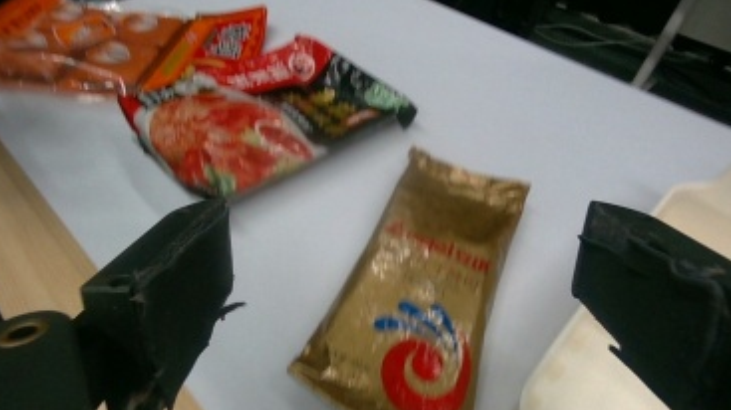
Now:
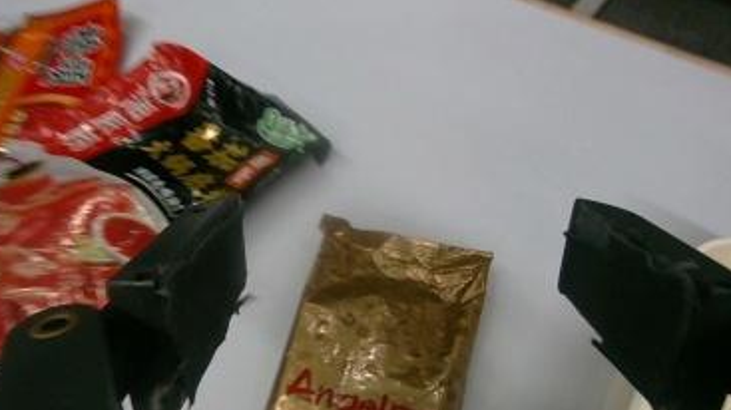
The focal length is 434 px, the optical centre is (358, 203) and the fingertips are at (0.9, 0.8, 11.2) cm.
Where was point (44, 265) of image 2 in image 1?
[226, 138]
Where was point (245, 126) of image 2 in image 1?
[356, 94]
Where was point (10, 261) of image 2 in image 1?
[205, 132]
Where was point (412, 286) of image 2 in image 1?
[470, 200]
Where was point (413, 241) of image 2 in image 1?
[472, 174]
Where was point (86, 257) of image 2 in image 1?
[250, 141]
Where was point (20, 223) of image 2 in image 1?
[210, 114]
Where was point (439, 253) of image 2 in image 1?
[490, 184]
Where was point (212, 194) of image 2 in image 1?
[331, 127]
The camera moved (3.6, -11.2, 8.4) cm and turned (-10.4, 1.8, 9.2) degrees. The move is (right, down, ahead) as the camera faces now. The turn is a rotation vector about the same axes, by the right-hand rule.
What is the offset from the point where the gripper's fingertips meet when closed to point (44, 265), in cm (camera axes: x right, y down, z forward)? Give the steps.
In image 1: (226, 138)
Lens distortion: small
Without the rotation = (226, 138) rotated by (10.4, -1.8, -9.2) degrees = (190, 78)
Shift in y = 78 - 265 = -187 px
Pixels from centre = 78 - 203 = -125 px
Depth = (focal length * move down - pixels from centre * move ahead) / shift = (434 * (-11.2) - (-125) * 8.4) / (-187) = (-4860.8 - (-1050)) / (-187) = -3810.8 / (-187) = 20.4 cm
Right of the camera = (x - centre x) * depth / focal length = (44 - 358) * 20.4 / 434 = -14.8 cm
Down from the camera = (y - centre y) * depth / focal length = (265 - 203) * 20.4 / 434 = 2.9 cm
Offset = (right, down, depth) - fingertips = (-14.8, 2.9, 20.4) - (0.9, 0.8, 11.2) = (-15.7, 2.1, 9.2) cm
Between the fingers? no
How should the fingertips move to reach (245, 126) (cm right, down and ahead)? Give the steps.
In image 1: (356, 94)
Lens distortion: small
Without the rotation = (356, 94) rotated by (10.4, -1.8, -9.2) degrees = (317, 8)
Shift in y = 8 - 126 = -118 px
Pixels from centre = 8 - 203 = -195 px
Depth = (focal length * move down - pixels from centre * move ahead) / shift = (434 * (-11.2) - (-195) * 8.4) / (-118) = (-4860.8 - (-1638)) / (-118) = -3222.8 / (-118) = 27.3 cm
Right of the camera = (x - centre x) * depth / focal length = (245 - 358) * 27.3 / 434 = -7.1 cm
Down from the camera = (y - centre y) * depth / focal length = (126 - 203) * 27.3 / 434 = -4.8 cm
Offset = (right, down, depth) - fingertips = (-7.1, -4.8, 27.3) - (0.9, 0.8, 11.2) = (-8.0, -5.6, 16.1) cm
Between the fingers? no
